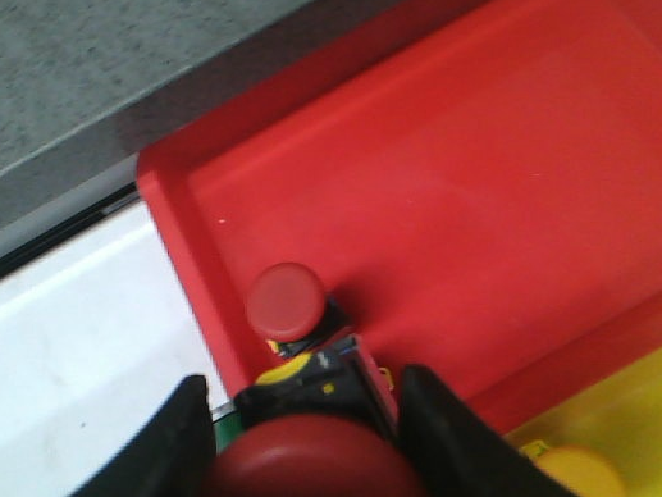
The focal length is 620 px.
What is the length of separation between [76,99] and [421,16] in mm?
209

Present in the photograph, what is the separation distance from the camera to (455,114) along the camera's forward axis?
0.387 meters

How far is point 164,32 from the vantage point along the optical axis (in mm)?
332

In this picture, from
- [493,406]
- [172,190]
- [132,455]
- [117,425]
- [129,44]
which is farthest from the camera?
[172,190]

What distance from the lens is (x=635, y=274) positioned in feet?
1.104

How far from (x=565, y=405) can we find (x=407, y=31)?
0.778 ft

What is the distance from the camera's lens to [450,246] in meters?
0.359

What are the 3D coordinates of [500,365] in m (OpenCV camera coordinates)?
(0.088, 0.061, 0.333)

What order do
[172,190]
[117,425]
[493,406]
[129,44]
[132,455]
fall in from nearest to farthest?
[132,455]
[493,406]
[129,44]
[117,425]
[172,190]

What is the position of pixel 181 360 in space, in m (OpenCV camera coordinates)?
(-0.089, 0.066, 0.369)

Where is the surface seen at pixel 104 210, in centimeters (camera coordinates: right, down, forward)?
(-15.1, -2.5, 41.3)

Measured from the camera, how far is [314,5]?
330mm

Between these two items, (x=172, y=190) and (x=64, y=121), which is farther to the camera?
(x=172, y=190)

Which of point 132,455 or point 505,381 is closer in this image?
point 132,455

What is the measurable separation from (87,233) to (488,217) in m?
0.255

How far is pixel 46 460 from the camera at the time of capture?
0.362 m

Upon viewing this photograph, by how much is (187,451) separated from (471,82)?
1.142 ft

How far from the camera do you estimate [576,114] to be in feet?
1.225

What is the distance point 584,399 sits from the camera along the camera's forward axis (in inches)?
12.58

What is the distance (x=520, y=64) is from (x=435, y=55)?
0.052 meters

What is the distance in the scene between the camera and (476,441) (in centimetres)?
8.6

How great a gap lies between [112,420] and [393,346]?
170mm
